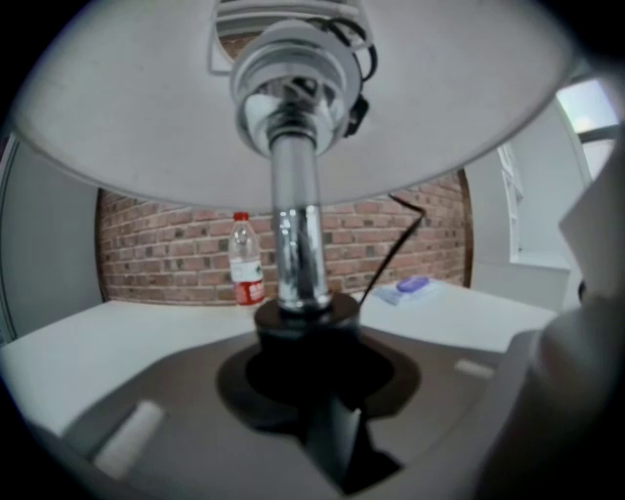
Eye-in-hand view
Question: How far is the bottle @ (244, 259) from where the picture was taken? No need to be exact. Tell me briefly.
Answer: About 27 cm from the camera.

Question: Who's farther from the camera here, pixel (400, 312) or pixel (330, 268)? Answer in a sentence.
Answer: The more distant is pixel (330, 268).

Question: Straight-line distance, pixel (228, 219) to pixel (204, 237)? No need to be exact. Answer in a sentence.
Answer: I'd say 11 cm.

